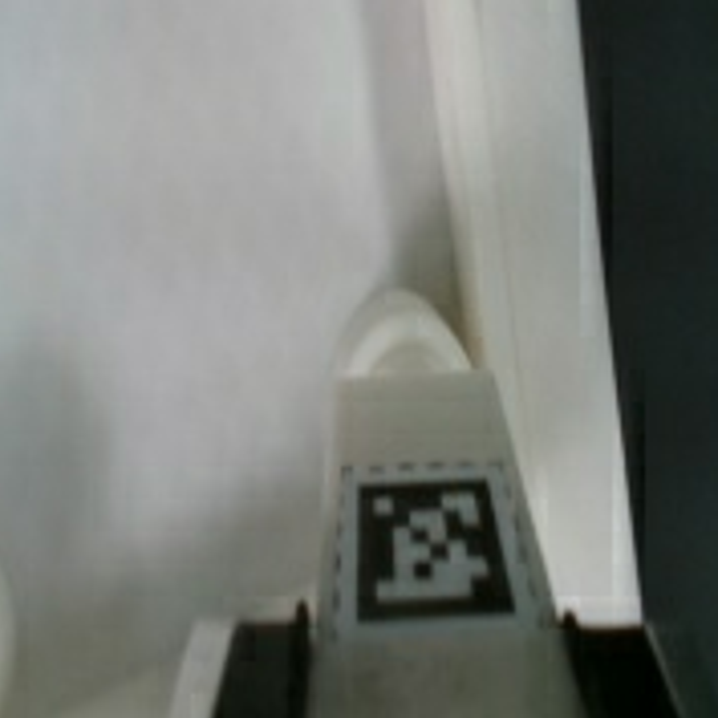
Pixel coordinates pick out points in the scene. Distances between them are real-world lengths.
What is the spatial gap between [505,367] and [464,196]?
22mm

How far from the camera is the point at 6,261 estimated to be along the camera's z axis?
152mm

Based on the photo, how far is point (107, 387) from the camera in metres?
0.16

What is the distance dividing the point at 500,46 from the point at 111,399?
10.1 cm

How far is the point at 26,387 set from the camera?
155 mm

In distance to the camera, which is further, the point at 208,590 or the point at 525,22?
the point at 208,590

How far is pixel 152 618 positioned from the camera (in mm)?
163

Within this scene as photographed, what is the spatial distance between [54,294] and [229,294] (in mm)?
40

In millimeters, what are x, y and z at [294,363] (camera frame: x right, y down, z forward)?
(-16, 1, 159)

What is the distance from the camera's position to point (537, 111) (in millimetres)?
132

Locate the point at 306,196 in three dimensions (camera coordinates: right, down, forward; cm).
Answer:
(-1.3, -2.2, 15.5)

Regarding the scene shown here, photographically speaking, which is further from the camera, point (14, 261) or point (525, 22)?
point (14, 261)

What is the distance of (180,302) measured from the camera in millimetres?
155

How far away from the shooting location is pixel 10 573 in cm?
15.9

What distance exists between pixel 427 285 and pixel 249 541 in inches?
2.25

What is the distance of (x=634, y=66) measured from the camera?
0.16 metres

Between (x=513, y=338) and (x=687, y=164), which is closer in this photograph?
(x=513, y=338)

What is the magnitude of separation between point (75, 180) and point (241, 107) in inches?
1.53

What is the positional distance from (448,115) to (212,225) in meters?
0.06

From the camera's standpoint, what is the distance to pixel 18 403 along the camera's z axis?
0.510ft

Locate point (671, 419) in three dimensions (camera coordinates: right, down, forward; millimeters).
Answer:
(84, 9, 169)
